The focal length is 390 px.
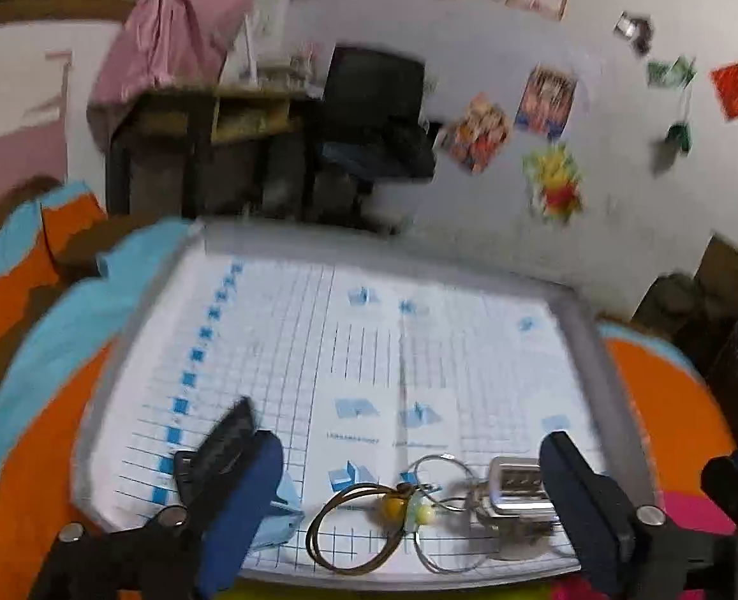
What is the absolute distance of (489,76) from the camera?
1640 mm

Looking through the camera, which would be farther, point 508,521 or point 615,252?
point 615,252

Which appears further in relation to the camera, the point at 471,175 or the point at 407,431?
the point at 471,175

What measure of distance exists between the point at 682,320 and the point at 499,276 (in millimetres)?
1045

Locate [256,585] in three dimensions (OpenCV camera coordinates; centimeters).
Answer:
(-6.6, 14.9, 16.3)

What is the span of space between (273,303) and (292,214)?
6.213 feet

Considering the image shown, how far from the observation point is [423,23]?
1.57 metres

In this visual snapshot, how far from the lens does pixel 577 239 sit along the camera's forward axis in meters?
1.90

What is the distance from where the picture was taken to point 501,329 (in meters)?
0.31

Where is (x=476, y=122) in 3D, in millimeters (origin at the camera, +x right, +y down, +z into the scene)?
(507, -893, 1758)

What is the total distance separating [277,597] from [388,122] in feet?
5.15

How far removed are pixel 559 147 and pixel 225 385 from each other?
2.00 meters

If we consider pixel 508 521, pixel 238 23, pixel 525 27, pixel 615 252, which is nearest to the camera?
pixel 508 521

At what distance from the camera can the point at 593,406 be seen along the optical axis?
25.9 cm

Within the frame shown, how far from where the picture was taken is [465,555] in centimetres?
17.4

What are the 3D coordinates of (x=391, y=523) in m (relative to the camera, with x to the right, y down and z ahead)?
(0.010, 0.118, 0.185)

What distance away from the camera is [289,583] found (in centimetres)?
13.5

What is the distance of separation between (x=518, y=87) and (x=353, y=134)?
880 mm

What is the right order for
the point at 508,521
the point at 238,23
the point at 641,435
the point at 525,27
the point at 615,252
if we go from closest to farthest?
the point at 508,521 → the point at 641,435 → the point at 238,23 → the point at 525,27 → the point at 615,252

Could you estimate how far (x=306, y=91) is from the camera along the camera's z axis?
1.40 m

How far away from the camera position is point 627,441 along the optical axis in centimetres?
21.8

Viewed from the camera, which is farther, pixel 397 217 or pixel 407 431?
pixel 397 217

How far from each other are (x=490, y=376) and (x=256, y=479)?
216 millimetres
